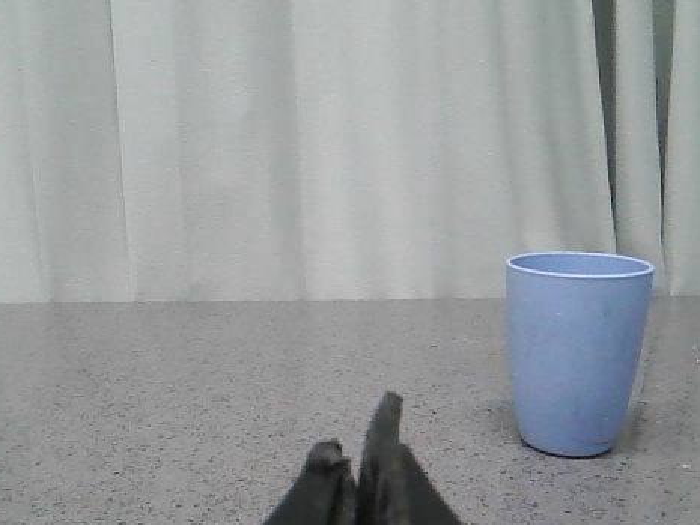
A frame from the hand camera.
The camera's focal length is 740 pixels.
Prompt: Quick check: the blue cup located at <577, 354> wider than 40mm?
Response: Yes.

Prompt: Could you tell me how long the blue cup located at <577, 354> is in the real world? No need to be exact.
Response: 121mm.

